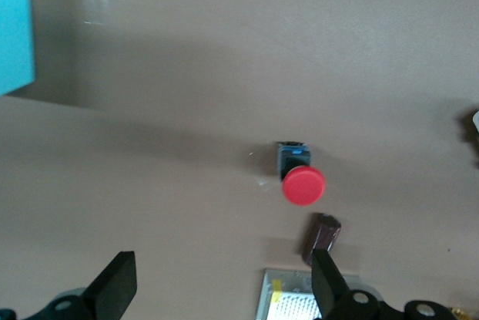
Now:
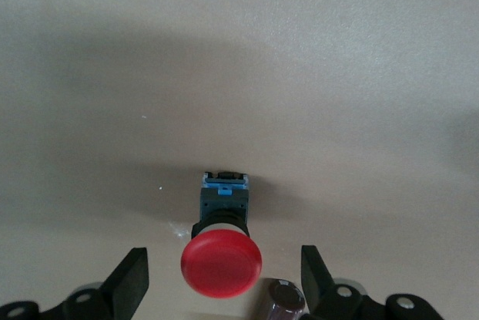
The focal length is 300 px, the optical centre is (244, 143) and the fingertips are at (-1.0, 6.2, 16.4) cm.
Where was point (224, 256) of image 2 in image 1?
[307, 179]
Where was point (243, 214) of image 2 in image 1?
[308, 164]
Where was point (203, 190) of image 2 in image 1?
[283, 151]
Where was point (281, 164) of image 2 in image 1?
[324, 136]
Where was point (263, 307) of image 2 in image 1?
[314, 229]
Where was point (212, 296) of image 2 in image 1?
[298, 203]
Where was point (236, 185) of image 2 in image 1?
[301, 148]
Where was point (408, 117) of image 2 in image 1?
[405, 105]
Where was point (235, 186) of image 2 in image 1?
[301, 149]
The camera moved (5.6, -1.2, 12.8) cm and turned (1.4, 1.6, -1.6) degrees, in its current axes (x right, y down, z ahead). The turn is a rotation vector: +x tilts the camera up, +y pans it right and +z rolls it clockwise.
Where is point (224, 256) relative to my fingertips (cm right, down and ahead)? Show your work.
In image 1: (307, 179)
Lens distortion: small
Without the rotation = (307, 179) rotated by (-1.4, -1.6, 1.6) degrees = (297, 188)
Disparity in x = 297 − 224 = 73 px
Pixels from centre = 297 − 244 = 53 px
Depth = (focal length × move right − pixels from centre × move ahead) / disparity = (300 × 5.6 − 53 × 12.8) / 73 = (1680 − 678.4) / 73 = 1001.6 / 73 = 13.7 cm
Right of the camera = (x − centre x) × depth / focal length = (224 − 244) × 13.7 / 300 = -0.9 cm
Down from the camera = (y − centre y) × depth / focal length = (256 − 143) × 13.7 / 300 = 5.2 cm
From the fingertips = (right, down, depth) − fingertips = (-0.9, 5.2, 13.7) − (-1.0, 6.2, 16.4) = (0.1, -1.0, -2.7) cm
Between the fingers? maybe
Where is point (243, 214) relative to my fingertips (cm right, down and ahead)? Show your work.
In image 1: (308, 164)
Lens distortion: small
Without the rotation = (308, 164) rotated by (-1.4, -1.6, 1.6) degrees = (299, 173)
Disparity in x = 299 − 243 = 56 px
Pixels from centre = 299 − 244 = 55 px
Depth = (focal length × move right − pixels from centre × move ahead) / disparity = (300 × 5.6 − 55 × 12.8) / 56 = (1680 − 704) / 56 = 976 / 56 = 17.4 cm
Right of the camera = (x − centre x) × depth / focal length = (243 − 244) × 17.4 / 300 = -0.1 cm
Down from the camera = (y − centre y) × depth / focal length = (214 − 143) × 17.4 / 300 = 4.1 cm
From the fingertips = (right, down, depth) − fingertips = (-0.1, 4.1, 17.4) − (-1.0, 6.2, 16.4) = (0.9, -2.1, 1.0) cm
Between the fingers? no
